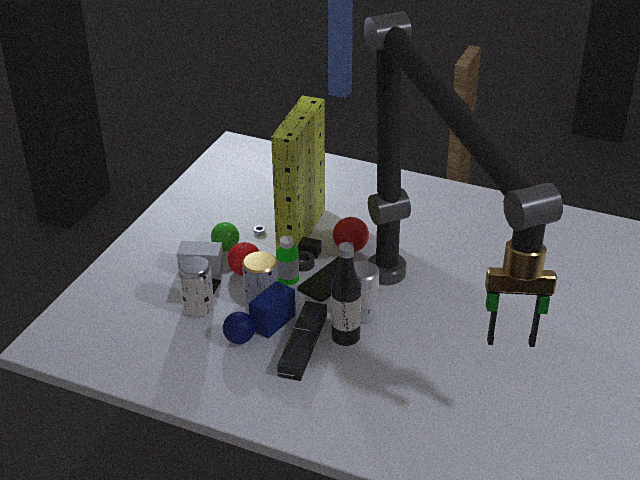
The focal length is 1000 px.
please estimate depth for the jar at (196, 286)
Use metres. Tell me briefly.
=> The jar at (196, 286) has a depth from the camera of 2.07 meters.
Could you check if the box at (302, 341) is closer to the camera than 0.92 meters?
=> nope
Who's farther from the camera here, point (310, 225) or point (199, 112)? Tell me briefly.
=> When point (310, 225) and point (199, 112) are compared by camera distance, the farther is point (199, 112).
Guess how far the ball at (238, 327) is from the lens. Use metres. Tell me briefly.
=> The camera is separated from the ball at (238, 327) by 2.01 meters.
In this picture, how far from the camera is the bottle at (287, 261)? Use metres. Tell me briefly.
=> Measured from the camera, the bottle at (287, 261) is 2.17 meters away.
